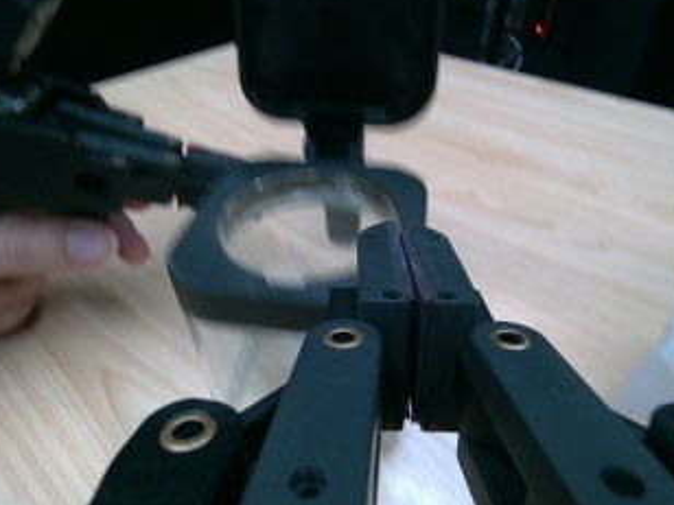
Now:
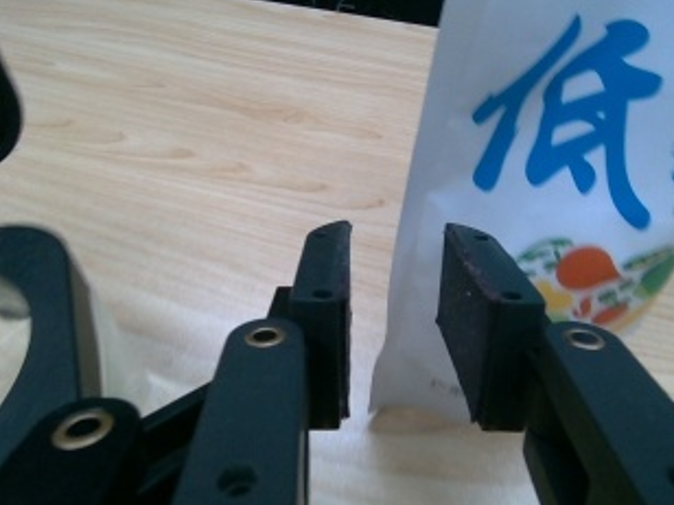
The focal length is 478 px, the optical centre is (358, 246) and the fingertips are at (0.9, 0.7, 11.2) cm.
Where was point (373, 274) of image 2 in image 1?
[598, 303]
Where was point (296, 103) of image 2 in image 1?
[517, 152]
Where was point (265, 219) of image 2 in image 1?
[496, 240]
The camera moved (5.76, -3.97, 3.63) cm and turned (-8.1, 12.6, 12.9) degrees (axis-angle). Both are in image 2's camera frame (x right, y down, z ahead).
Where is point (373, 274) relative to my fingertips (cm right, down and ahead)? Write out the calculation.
In image 1: (598, 303)
Lens distortion: small
Without the rotation = (598, 303) rotated by (8.1, -12.6, -12.9) degrees = (477, 194)
Disparity in x = 477 - 373 = 104 px
Pixels from centre = 477 - 358 = 119 px
Depth = (focal length * move right - pixels from centre * move ahead) / disparity = (478 * 5.76 - 119 * 3.63) / 104 = (2753.28 - 431.97) / 104 = 2321.31 / 104 = 22.3 cm
Right of the camera = (x - centre x) * depth / focal length = (373 - 358) * 22.3 / 478 = 0.7 cm
Down from the camera = (y - centre y) * depth / focal length = (274 - 246) * 22.3 / 478 = 1.3 cm
From the fingertips = (right, down, depth) - fingertips = (0.7, 1.3, 22.3) - (0.9, 0.7, 11.2) = (-0.2, 0.6, 11.1) cm
Between the fingers? no
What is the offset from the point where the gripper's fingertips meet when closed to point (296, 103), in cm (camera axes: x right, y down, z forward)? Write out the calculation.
In image 1: (517, 152)
Lens distortion: small
Without the rotation = (517, 152) rotated by (8.1, -12.6, -12.9) degrees = (379, 63)
Disparity in x = 379 - 296 = 83 px
Pixels from centre = 379 - 358 = 21 px
Depth = (focal length * move right - pixels from centre * move ahead) / disparity = (478 * 5.76 - 21 * 3.63) / 83 = (2753.28 - 76.23) / 83 = 2677.05 / 83 = 32.3 cm
Right of the camera = (x - centre x) * depth / focal length = (296 - 358) * 32.3 / 478 = -4.2 cm
Down from the camera = (y - centre y) * depth / focal length = (103 - 246) * 32.3 / 478 = -9.7 cm
From the fingertips = (right, down, depth) - fingertips = (-4.2, -9.7, 32.3) - (0.9, 0.7, 11.2) = (-5.1, -10.4, 21.1) cm
Between the fingers? no
